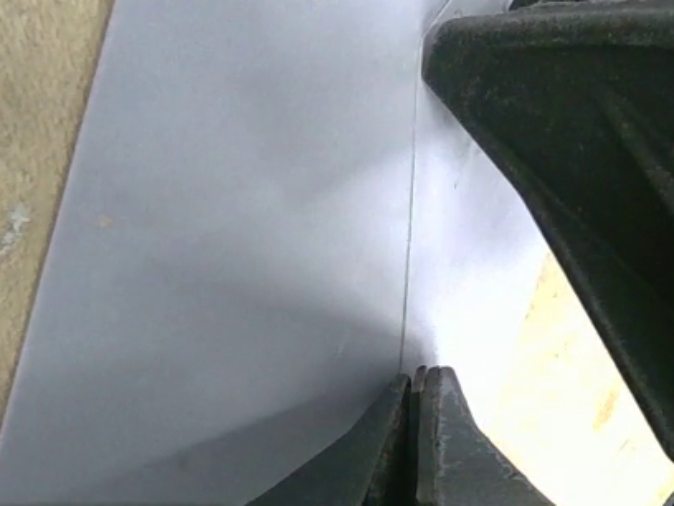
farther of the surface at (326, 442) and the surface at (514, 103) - the surface at (326, 442)
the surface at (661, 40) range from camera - 0.077m
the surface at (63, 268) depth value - 0.095m
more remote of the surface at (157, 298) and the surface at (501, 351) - the surface at (501, 351)
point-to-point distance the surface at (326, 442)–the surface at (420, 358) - 0.026m
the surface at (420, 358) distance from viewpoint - 0.148m
